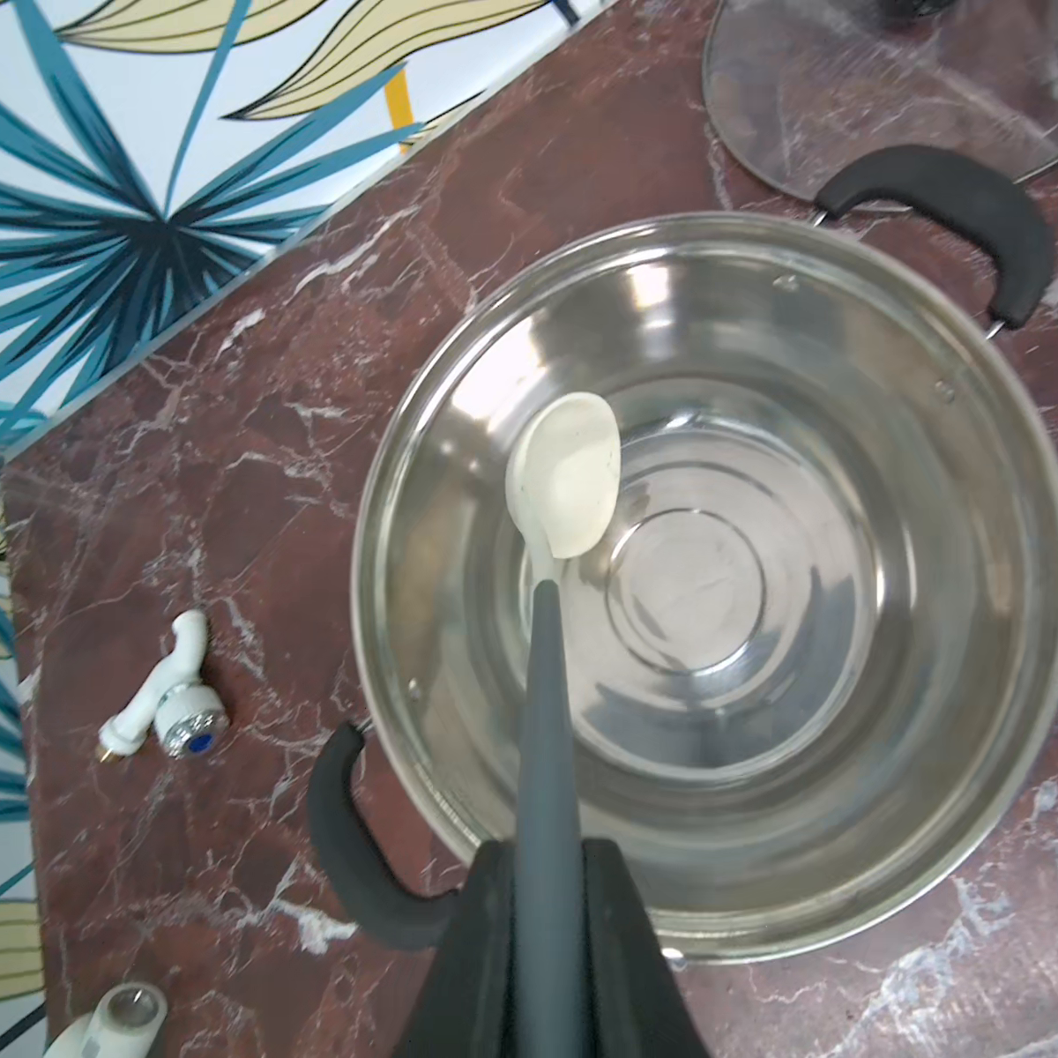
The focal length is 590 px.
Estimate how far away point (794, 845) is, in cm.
22.6
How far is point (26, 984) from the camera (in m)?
0.449
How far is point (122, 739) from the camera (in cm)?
40.5
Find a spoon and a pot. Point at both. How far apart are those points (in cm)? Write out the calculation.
Spoon: at (566, 457), depth ≈ 29.5 cm
Pot: at (819, 600), depth ≈ 30.7 cm
Difference in the image plane ≈ 14.8 cm
Depth difference = 30.7 - 29.5 = 1.2 cm
Distance = √(difference in the image plane² + depth difference²) = √(14.8² + 1.2²) = 14.8 cm
